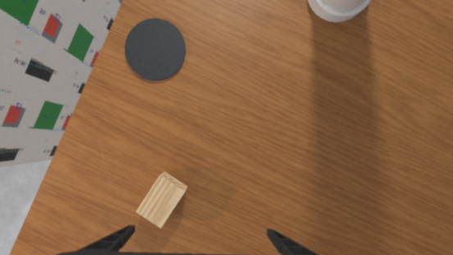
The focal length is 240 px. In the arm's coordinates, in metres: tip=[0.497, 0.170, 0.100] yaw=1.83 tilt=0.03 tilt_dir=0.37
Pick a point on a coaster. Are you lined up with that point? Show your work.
Coaster: pixel (154, 49)
Where the gripper would land: (202, 179)
Gap right in the picture ≈ -0.073 m
Gap up in the picture ≈ 0.191 m
Picture right, in the arm's axes = (cos(yaw), sin(yaw)) = (cos(1.83), sin(1.83)) = (-0.256, 0.967)
Picture up, in the arm's axes = (-sin(yaw), cos(yaw)) = (-0.967, -0.256)
Move = gap right × picture right + gap up × picture up = -0.073 × (-0.256, 0.967) + 0.191 × (-0.967, -0.256) = (-0.166, -0.119) m
Target = tip + move = (0.497, 0.170) + (-0.166, -0.119) = (0.331, 0.051) m
Length of the move = √((-0.166)² + (-0.119)²) = 0.204 m
Lined up (within 0.02 m)? 0.204 ≥ 0.02, so no
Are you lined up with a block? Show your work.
Block: pixel (162, 199)
Where the gripper would land: (202, 179)
Gap right in the picture ≈ -0.053 m
Gap up in the picture ≈ -0.021 m
Picture right, in the arm's axes = (cos(yaw), sin(yaw)) = (cos(1.83), sin(1.83)) = (-0.256, 0.967)
Picture up, in the arm's axes = (-sin(yaw), cos(yaw)) = (-0.967, -0.256)
Move = gap right × picture right + gap up × picture up = -0.053 × (-0.256, 0.967) + (-0.021) × (-0.967, -0.256) = (0.034, -0.046) m
Target = tip + move = (0.497, 0.170) + (0.034, -0.046) = (0.531, 0.124) m
Length of the move = √(0.034² + (-0.046)²) = 0.057 m
Lined up (within 0.02 m)? 0.057 ≥ 0.02, so no
